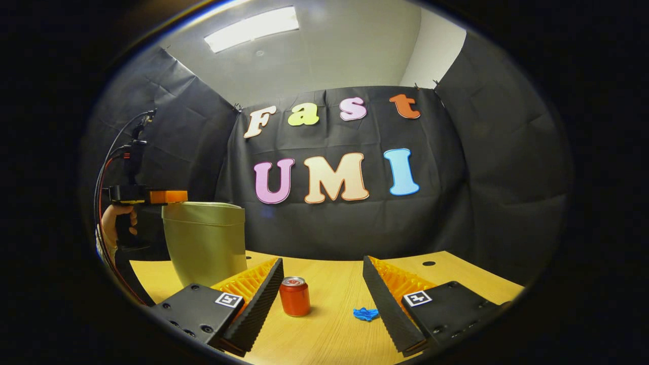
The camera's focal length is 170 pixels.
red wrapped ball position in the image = Not in view.
